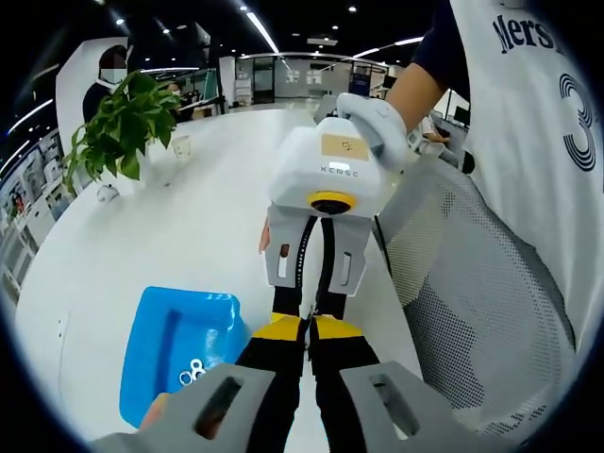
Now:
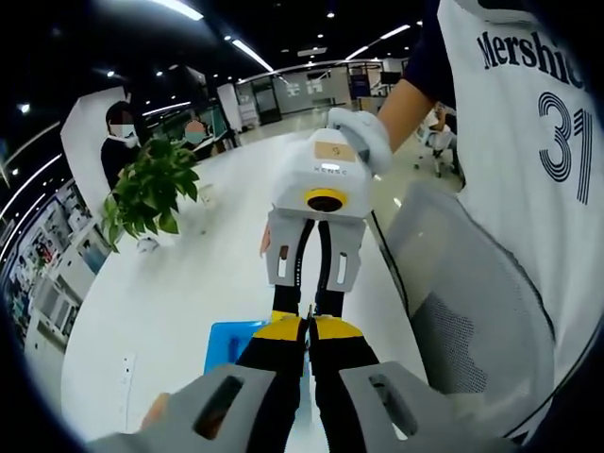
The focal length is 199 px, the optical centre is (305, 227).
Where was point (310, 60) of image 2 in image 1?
[317, 50]
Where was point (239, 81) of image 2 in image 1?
[241, 56]
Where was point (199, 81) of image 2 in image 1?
[203, 41]
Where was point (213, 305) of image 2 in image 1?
[157, 266]
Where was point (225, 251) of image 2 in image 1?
[184, 205]
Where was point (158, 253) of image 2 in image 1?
[116, 203]
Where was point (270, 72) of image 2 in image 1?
[275, 53]
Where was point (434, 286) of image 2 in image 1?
[432, 278]
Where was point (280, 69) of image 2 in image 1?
[286, 52]
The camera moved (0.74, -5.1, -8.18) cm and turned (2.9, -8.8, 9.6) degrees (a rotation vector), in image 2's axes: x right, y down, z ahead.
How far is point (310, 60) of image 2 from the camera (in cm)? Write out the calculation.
In image 1: (317, 50)
Lens distortion: too large to triangulate
Depth ≈ 426.3 cm
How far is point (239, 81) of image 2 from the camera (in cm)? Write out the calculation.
In image 1: (241, 56)
Lens distortion: too large to triangulate
Depth ≈ 445.5 cm
